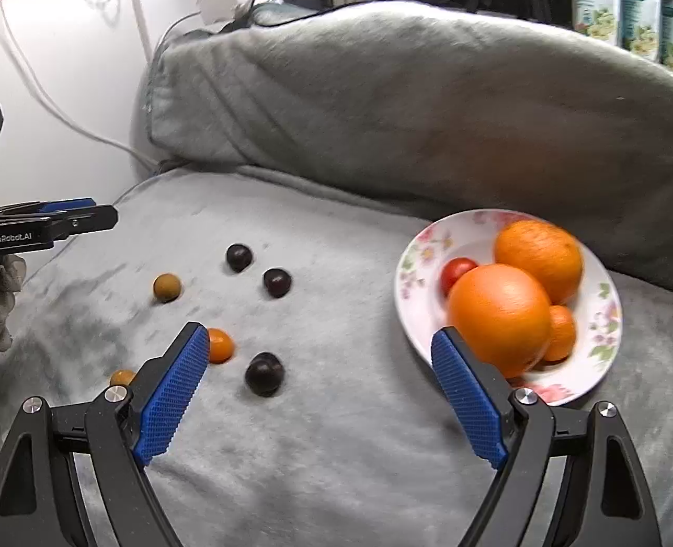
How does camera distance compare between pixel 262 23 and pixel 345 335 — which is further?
pixel 262 23

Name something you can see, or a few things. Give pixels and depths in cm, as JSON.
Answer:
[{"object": "floral plate", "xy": [426, 247], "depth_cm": 24.3}, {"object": "grey blanket", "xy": [316, 435], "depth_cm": 17.5}]

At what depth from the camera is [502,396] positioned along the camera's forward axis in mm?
75

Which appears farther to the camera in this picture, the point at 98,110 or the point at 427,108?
the point at 98,110

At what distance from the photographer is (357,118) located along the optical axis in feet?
0.86

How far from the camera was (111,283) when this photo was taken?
28.3 cm

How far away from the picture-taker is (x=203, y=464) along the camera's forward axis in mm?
160

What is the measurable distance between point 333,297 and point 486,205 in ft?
0.52

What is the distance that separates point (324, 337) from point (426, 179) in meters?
0.16

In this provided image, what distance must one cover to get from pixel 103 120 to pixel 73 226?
0.31 metres

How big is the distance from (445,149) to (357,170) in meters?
0.10

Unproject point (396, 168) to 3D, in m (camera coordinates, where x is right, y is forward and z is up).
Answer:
(0.056, 0.281, 0.095)

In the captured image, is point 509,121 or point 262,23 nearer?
point 509,121

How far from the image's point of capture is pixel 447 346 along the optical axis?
103mm

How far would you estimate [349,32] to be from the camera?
215 millimetres

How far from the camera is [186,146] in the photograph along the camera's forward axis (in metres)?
0.40

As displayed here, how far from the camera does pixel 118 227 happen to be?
35.8cm

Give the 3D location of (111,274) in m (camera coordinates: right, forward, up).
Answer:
(-0.248, 0.294, -0.007)
